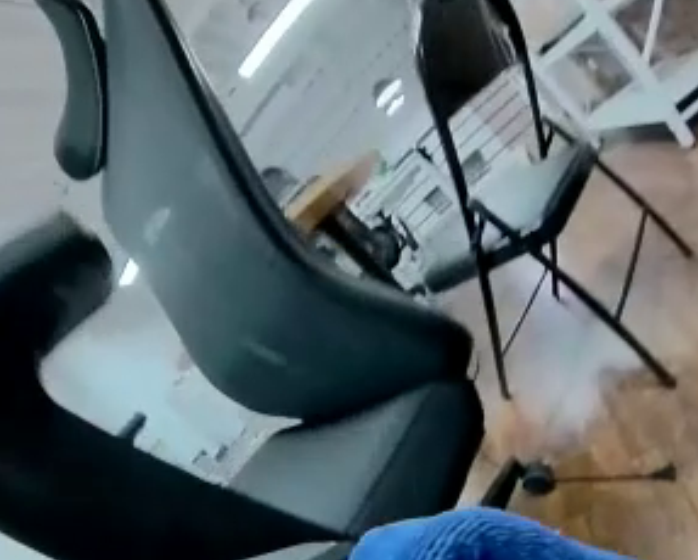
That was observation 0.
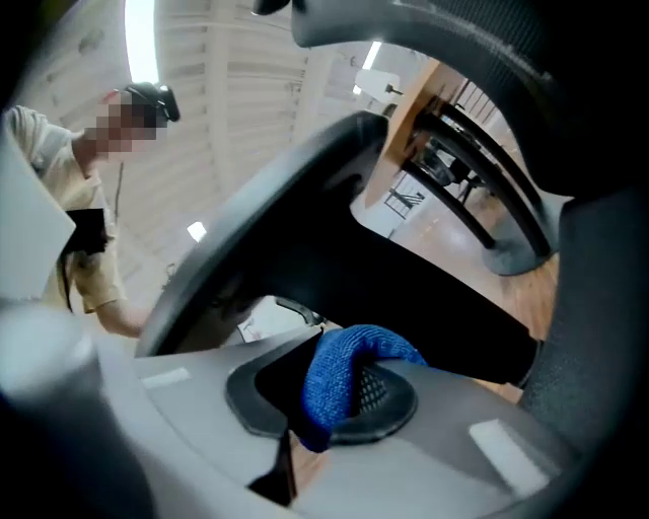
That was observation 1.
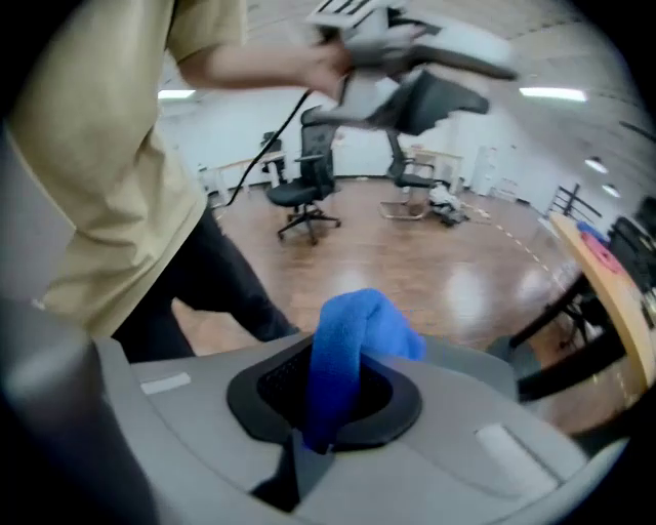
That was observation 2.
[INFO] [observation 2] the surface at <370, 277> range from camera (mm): 1061
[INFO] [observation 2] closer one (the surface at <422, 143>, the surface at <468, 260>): surface at <468, 260>
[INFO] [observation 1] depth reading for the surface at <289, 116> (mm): 2116
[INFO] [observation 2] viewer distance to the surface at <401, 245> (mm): 1314
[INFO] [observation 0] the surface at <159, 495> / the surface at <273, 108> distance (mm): 5614
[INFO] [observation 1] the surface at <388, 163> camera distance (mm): 484
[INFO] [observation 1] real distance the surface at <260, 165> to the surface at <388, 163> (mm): 2859
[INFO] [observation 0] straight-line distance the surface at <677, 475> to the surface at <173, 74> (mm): 811
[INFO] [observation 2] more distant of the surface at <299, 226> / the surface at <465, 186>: surface at <465, 186>
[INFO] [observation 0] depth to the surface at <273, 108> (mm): 5071
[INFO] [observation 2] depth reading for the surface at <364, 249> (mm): 1302
